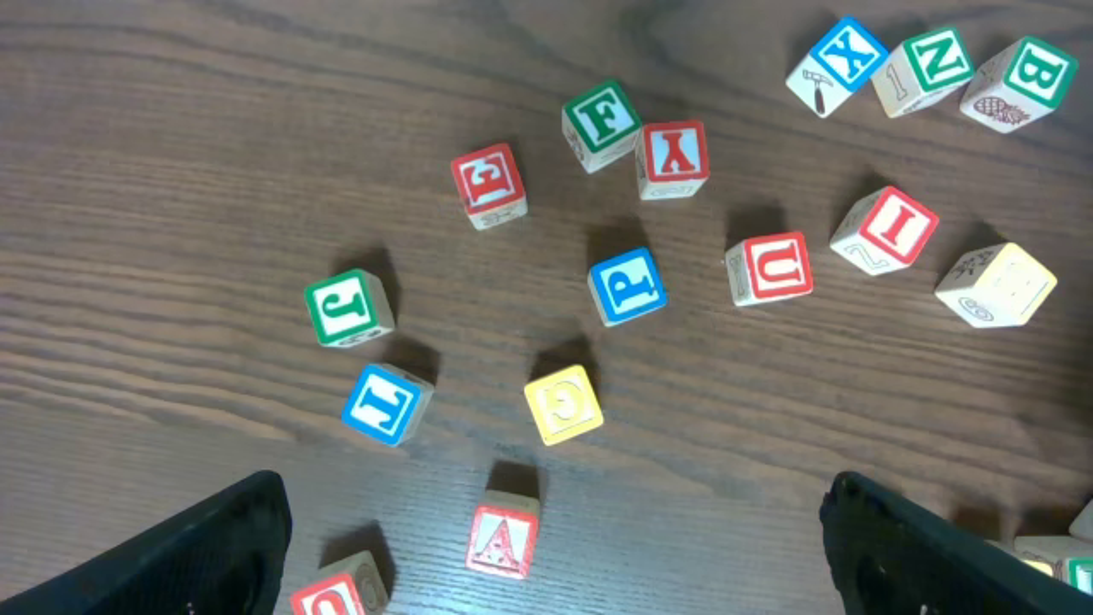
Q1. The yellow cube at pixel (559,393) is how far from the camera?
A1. It's about 26.2cm away.

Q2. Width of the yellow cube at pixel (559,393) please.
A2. The yellow cube at pixel (559,393): about 3.0cm.

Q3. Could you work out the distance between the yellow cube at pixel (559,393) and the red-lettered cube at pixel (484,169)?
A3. About 11.4cm.

